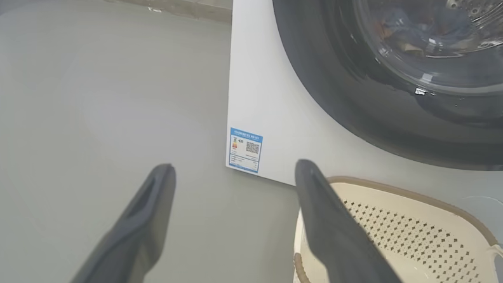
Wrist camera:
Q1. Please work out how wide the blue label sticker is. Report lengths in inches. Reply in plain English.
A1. The breadth of the blue label sticker is about 2.7 inches.

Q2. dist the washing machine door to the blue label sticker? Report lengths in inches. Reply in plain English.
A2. In the real scene, the washing machine door and the blue label sticker are separated by 10.6 inches, point to point.

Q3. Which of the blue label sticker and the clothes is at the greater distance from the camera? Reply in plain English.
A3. Between the blue label sticker and the clothes, the one lying at greater depth is the blue label sticker.

